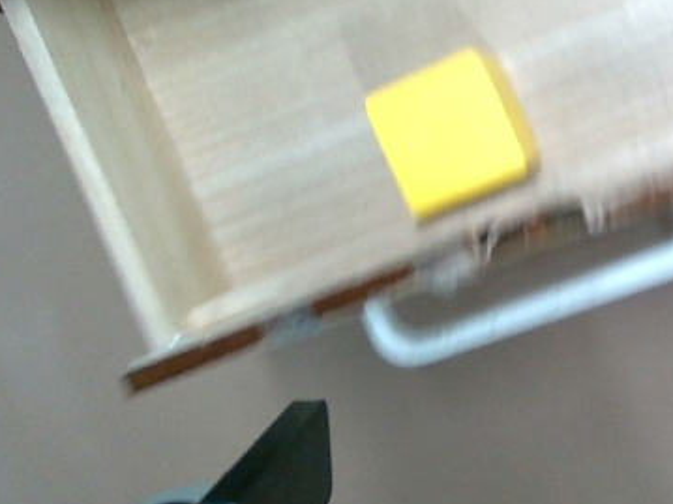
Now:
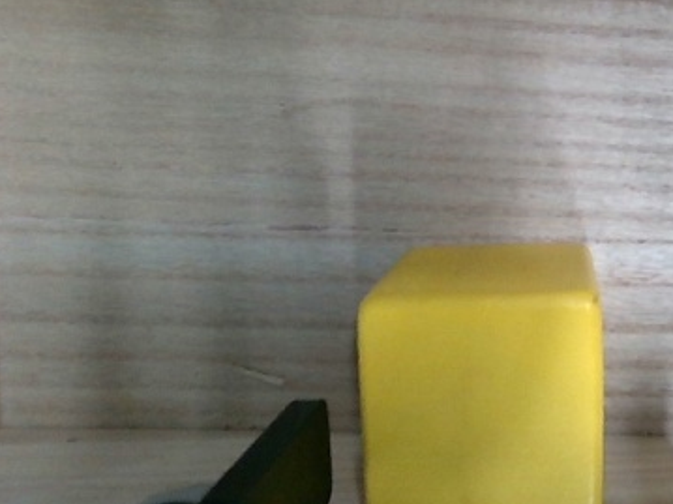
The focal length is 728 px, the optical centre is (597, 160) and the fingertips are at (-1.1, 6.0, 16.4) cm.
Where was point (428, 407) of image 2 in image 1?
[415, 141]
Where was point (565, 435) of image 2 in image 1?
[491, 129]
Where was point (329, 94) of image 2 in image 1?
[325, 33]
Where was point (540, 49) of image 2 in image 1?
out of view
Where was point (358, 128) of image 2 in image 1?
[349, 43]
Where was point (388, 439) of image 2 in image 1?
[402, 166]
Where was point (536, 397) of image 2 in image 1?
[467, 115]
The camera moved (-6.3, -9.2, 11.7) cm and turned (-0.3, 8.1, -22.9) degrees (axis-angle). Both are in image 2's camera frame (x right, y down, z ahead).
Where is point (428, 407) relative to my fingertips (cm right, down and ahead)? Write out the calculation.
Same point in image 1: (415, 141)
Lens distortion: small
With the camera's turn undone = (415, 141) rotated by (0.3, -8.1, 22.9) degrees = (328, 43)
Disparity in y = 43 − 407 = -364 px
Pixels from centre = 43 − 160 = -117 px
Depth = (focal length × move down − pixels from centre × move ahead) / disparity = (728 × (-9.2) − (-117) × 11.7) / (-364) = (-6697.6 − (-1368.9)) / (-364) = -5328.7 / (-364) = 14.6 cm
Right of the camera = (x − centre x) × depth / focal length = (428 − 597) × 14.6 / 728 = -3.4 cm
Down from the camera = (y − centre y) × depth / focal length = (407 − 160) × 14.6 / 728 = 5.0 cm
Offset = (right, down, depth) − fingertips = (-3.4, 5.0, 14.6) − (-1.1, 6.0, 16.4) = (-2.3, -1.0, -1.8) cm
Between the fingers? maybe
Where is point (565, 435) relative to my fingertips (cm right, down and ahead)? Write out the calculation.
Same point in image 1: (491, 129)
Lens distortion: small
With the camera's turn undone = (491, 129) rotated by (0.3, -8.1, 22.9) degrees = (408, 64)
Disparity in y = 64 − 435 = -371 px
Pixels from centre = 64 − 160 = -96 px
Depth = (focal length × move down − pixels from centre × move ahead) / disparity = (728 × (-9.2) − (-96) × 11.7) / (-371) = (-6697.6 − (-1123.2)) / (-371) = -5574.4 / (-371) = 15.0 cm
Right of the camera = (x − centre x) × depth / focal length = (565 − 597) × 15.0 / 728 = -0.7 cm
Down from the camera = (y − centre y) × depth / focal length = (435 − 160) × 15.0 / 728 = 5.7 cm
Offset = (right, down, depth) − fingertips = (-0.7, 5.7, 15.0) − (-1.1, 6.0, 16.4) = (0.4, -0.3, -1.4) cm
Between the fingers? yes
